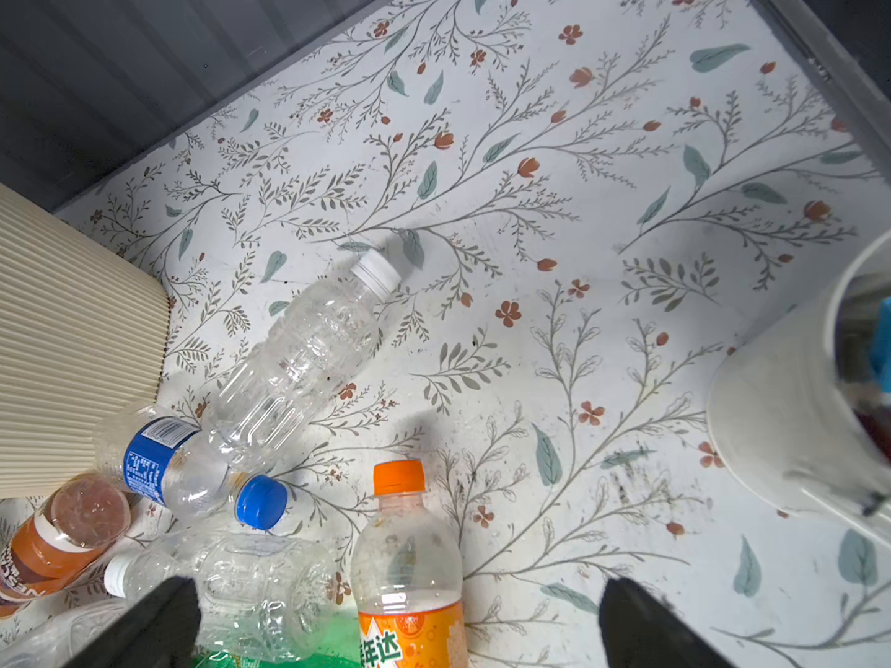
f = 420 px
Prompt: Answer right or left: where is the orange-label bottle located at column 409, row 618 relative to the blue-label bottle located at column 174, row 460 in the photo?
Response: right

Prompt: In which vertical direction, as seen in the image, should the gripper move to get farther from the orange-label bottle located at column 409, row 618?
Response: up

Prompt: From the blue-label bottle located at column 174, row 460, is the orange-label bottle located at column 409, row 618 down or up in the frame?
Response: down

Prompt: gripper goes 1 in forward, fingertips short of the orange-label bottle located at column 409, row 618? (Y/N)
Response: Y

